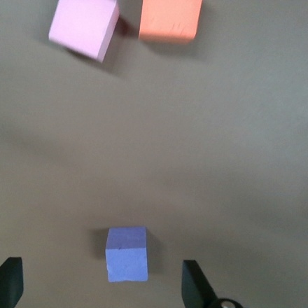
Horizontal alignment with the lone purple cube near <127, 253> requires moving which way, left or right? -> right
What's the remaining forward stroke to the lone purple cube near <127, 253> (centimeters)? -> 21.9
